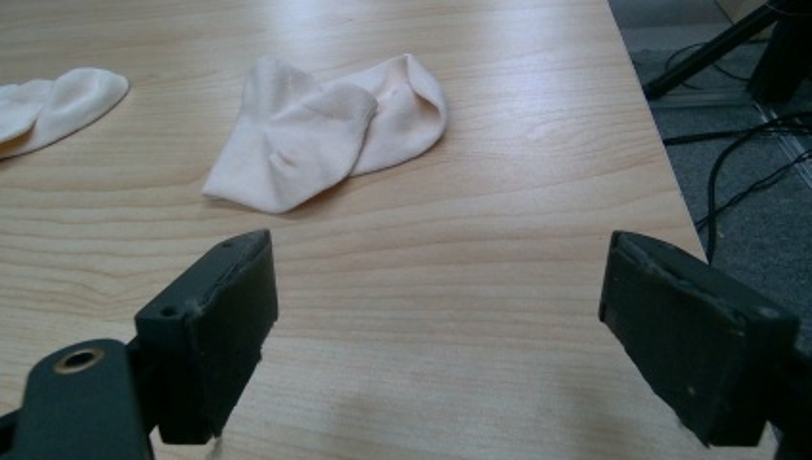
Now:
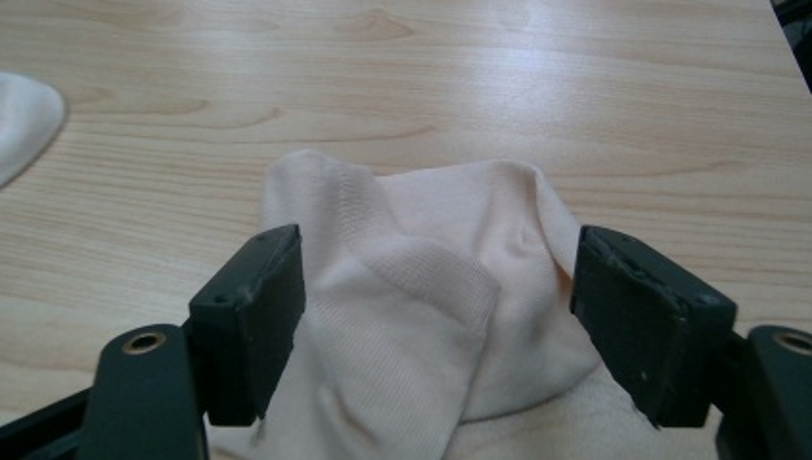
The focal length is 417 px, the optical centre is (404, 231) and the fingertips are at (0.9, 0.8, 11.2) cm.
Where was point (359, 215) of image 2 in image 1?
[301, 89]
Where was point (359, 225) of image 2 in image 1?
[301, 93]
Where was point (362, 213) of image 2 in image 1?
[303, 88]
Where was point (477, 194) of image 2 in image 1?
[379, 76]
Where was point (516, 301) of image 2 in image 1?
[390, 111]
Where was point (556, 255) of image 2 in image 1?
[419, 95]
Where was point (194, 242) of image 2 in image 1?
[210, 145]
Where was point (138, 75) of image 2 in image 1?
[175, 64]
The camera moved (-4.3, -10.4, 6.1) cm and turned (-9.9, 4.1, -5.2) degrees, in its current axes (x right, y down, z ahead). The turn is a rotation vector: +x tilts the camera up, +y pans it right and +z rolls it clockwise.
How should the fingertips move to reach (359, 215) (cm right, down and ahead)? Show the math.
In image 1: (301, 89)
Lens distortion: small
With the camera's turn undone = (301, 89) rotated by (9.9, -4.1, 5.2) degrees = (277, -13)
Shift in y = -13 - 215 = -228 px
Pixels from centre = -13 - 231 = -244 px
Depth = (focal length · move down - pixels from centre · move ahead) / shift = (417 · (-10.4) - (-244) · 6.1) / (-228) = (-4336.8 - (-1488.4)) / (-228) = -2848.4 / (-228) = 12.5 cm
Right of the camera = (x - centre x) · depth / focal length = (359 - 404) · 12.5 / 417 = -1.3 cm
Down from the camera = (y - centre y) · depth / focal length = (215 - 231) · 12.5 / 417 = -0.5 cm
From the fingertips = (right, down, depth) - fingertips = (-1.3, -0.5, 12.5) - (0.9, 0.8, 11.2) = (-2.2, -1.3, 1.3) cm
Between the fingers? no
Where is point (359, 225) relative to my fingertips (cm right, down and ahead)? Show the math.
In image 1: (301, 93)
Lens distortion: small
With the camera's turn undone = (301, 93) rotated by (9.9, -4.1, 5.2) degrees = (277, -8)
Shift in y = -8 - 225 = -233 px
Pixels from centre = -8 - 231 = -239 px
Depth = (focal length · move down - pixels from centre · move ahead) / shift = (417 · (-10.4) - (-239) · 6.1) / (-233) = (-4336.8 - (-1457.9)) / (-233) = -2878.9 / (-233) = 12.4 cm
Right of the camera = (x - centre x) · depth / focal length = (359 - 404) · 12.4 / 417 = -1.3 cm
Down from the camera = (y - centre y) · depth / focal length = (225 - 231) · 12.4 / 417 = -0.2 cm
From the fingertips = (right, down, depth) - fingertips = (-1.3, -0.2, 12.4) - (0.9, 0.8, 11.2) = (-2.2, -1.0, 1.2) cm
Between the fingers? maybe
